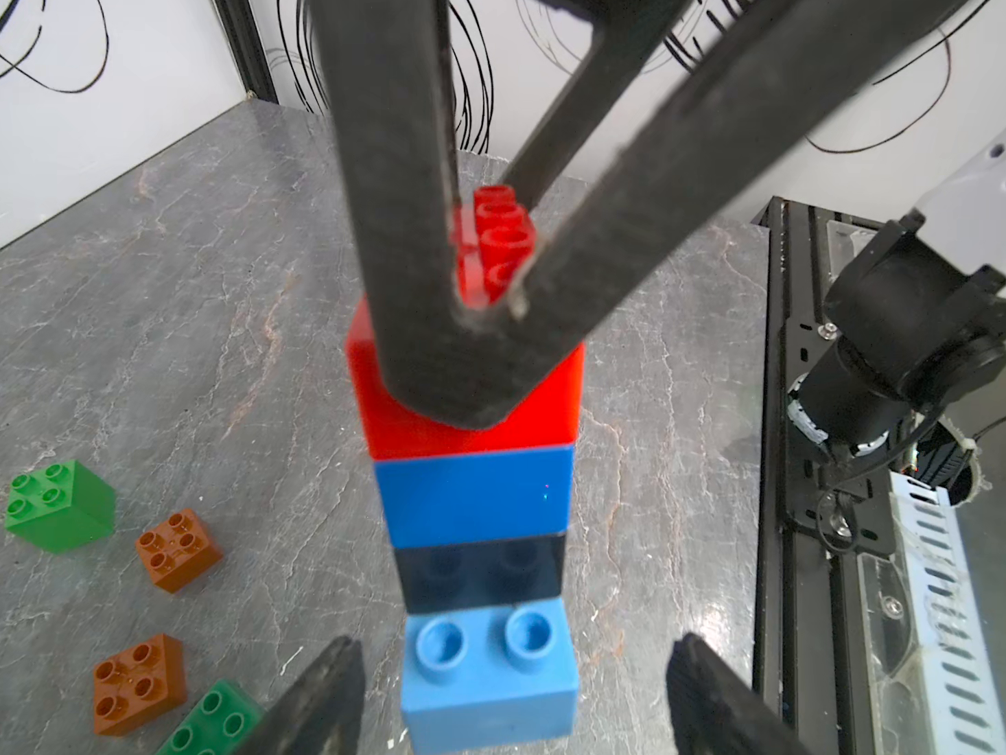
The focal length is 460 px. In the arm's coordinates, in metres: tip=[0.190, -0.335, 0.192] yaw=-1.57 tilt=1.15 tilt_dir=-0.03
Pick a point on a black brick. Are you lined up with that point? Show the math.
Black brick: at (480, 571)
Going straight down, the gripper lands at: (513, 654)
Gap right in the image ≈ -0.007 m
Gap up in the image ≈ 0.009 m
Image right, in the arm's axes = (cos(yaw), sin(yaw)) = (cos(-1.57), sin(-1.57)) = (0.001, -1.000)
Image up, in the arm's axes = (-sin(yaw), cos(yaw)) = (1.000, 0.001)
Move = gap right × image right + gap up × image up = -0.007 × (0.001, -1.000) + 0.009 × (1.000, 0.001) = (0.009, 0.007) m
Target = tip + move = (0.190, -0.335) + (0.009, 0.007) = (0.199, -0.328) m
Length of the move = √(0.009² + 0.007²) = 0.011 m
Lined up (within 0.02 m)? 0.011 < 0.02, so yes
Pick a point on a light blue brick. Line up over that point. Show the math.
Light blue brick: at (486, 682)
Going straight down, the gripper lands at: (513, 654)
Gap right in the image ≈ -0.006 m
Gap up in the image ≈ -0.007 m
Image right, in the arm's axes = (cos(yaw), sin(yaw)) = (cos(-1.57), sin(-1.57)) = (0.001, -1.000)
Image up, in the arm's axes = (-sin(yaw), cos(yaw)) = (1.000, 0.001)
Move = gap right × image right + gap up × image up = -0.006 × (0.001, -1.000) + (-0.007) × (1.000, 0.001) = (-0.007, 0.006) m
Target = tip + move = (0.190, -0.335) + (-0.007, 0.006) = (0.183, -0.329) m
Length of the move = √((-0.007)² + 0.006²) = 0.009 m
Lined up before moving (within 0.02 m)? 0.009 < 0.02, so yes
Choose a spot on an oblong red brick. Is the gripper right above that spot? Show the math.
Oblong red brick: at (546, 412)
Going straight down, the gripper lands at: (513, 654)
Gap right in the image ≈ 0.002 m
Gap up in the image ≈ 0.019 m
Image right, in the arm's axes = (cos(yaw), sin(yaw)) = (cos(-1.57), sin(-1.57)) = (0.001, -1.000)
Image up, in the arm's axes = (-sin(yaw), cos(yaw)) = (1.000, 0.001)
Move = gap right × image right + gap up × image up = 0.002 × (0.001, -1.000) + 0.019 × (1.000, 0.001) = (0.019, -0.002) m
Target = tip + move = (0.190, -0.335) + (0.019, -0.002) = (0.209, -0.337) m
Length of the move = √(0.019² + (-0.002)²) = 0.019 m
Lined up (within 0.02 m)? 0.019 < 0.02, so yes
